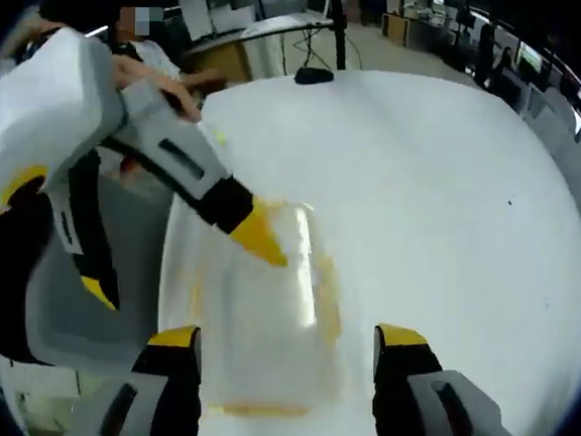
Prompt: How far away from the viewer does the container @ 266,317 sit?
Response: 20.7 cm

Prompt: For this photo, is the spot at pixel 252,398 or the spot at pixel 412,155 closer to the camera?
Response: the spot at pixel 252,398

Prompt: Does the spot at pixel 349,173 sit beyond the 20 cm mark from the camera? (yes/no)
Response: yes

